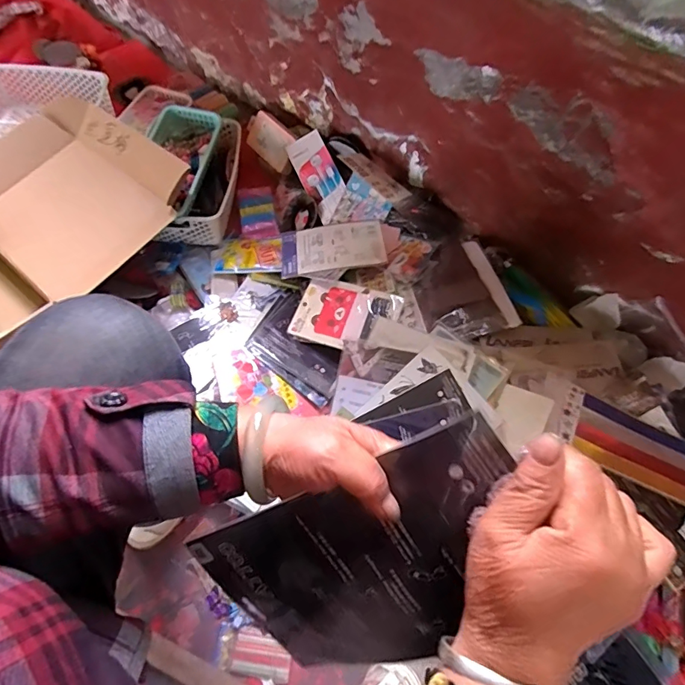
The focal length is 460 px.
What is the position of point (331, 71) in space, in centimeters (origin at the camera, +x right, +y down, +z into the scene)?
(-2.0, -51.3, 86.6)

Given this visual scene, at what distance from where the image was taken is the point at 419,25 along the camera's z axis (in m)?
0.683

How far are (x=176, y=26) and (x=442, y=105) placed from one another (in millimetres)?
744

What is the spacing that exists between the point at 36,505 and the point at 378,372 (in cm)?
53.1

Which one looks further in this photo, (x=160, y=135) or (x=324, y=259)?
(x=160, y=135)

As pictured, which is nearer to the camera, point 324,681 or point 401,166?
point 324,681

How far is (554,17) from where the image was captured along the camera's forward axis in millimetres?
568

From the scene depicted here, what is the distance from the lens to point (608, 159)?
2.130 feet

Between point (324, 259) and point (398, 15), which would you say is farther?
point (324, 259)

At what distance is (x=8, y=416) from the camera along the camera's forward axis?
290mm

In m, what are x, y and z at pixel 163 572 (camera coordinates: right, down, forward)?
(-0.278, 0.356, 0.711)

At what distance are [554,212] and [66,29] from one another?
4.748ft

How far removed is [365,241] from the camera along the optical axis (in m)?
0.869

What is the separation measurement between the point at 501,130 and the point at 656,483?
581 mm

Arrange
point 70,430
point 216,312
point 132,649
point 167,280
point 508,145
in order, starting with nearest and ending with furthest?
point 70,430 < point 132,649 < point 508,145 < point 216,312 < point 167,280

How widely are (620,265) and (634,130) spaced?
230 mm

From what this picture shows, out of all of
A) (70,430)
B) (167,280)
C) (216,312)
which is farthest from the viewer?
(167,280)

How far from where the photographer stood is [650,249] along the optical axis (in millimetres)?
700

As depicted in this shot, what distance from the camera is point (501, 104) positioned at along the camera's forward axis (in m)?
0.692

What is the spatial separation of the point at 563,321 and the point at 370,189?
43.2cm

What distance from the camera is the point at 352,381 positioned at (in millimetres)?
766

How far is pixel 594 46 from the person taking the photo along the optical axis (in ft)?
1.838

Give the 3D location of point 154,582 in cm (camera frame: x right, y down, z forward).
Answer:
(-28.9, 37.0, 70.7)
